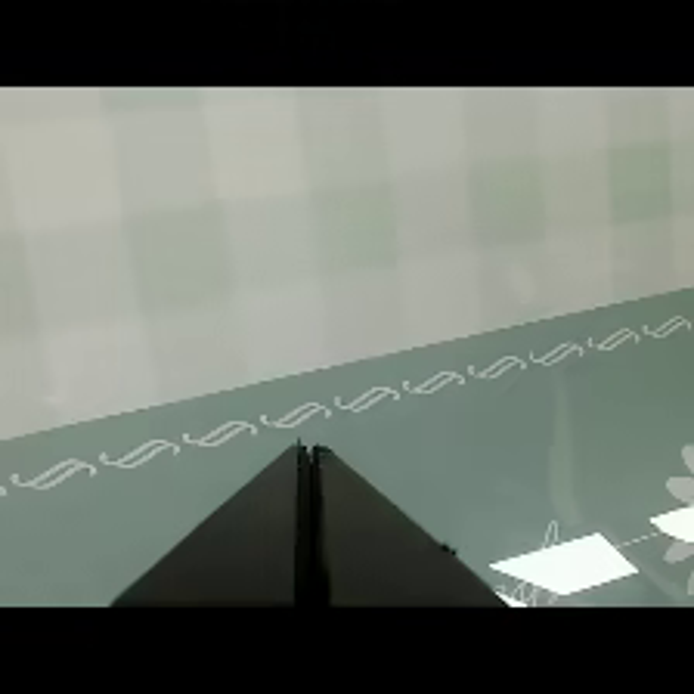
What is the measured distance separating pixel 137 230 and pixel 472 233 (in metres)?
0.156

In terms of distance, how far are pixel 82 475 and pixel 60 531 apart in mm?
25

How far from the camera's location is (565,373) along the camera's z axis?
385 mm

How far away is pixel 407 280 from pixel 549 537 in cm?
16.1

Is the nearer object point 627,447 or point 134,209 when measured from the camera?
point 134,209

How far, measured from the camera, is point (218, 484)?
330mm

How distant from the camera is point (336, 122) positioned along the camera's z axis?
325 mm

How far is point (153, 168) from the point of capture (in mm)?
302

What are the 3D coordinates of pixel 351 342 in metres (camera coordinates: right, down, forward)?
(0.013, -0.008, 0.343)

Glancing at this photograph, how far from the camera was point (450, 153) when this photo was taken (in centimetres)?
34.6

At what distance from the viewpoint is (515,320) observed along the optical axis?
0.371 metres

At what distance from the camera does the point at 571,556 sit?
0.401m

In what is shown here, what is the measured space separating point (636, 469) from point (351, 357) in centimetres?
18.3

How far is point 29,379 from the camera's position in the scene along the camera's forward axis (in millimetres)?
298

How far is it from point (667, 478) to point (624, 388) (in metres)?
0.063

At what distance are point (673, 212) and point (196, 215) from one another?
0.253m

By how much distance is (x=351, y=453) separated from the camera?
0.350 meters

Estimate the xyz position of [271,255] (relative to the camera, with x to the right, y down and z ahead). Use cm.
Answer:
(-2.3, -4.5, 32.4)

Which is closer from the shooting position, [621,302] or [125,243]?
[125,243]

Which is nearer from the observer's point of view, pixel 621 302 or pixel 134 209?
pixel 134 209

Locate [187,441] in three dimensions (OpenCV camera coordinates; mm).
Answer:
(-59, 36, 323)
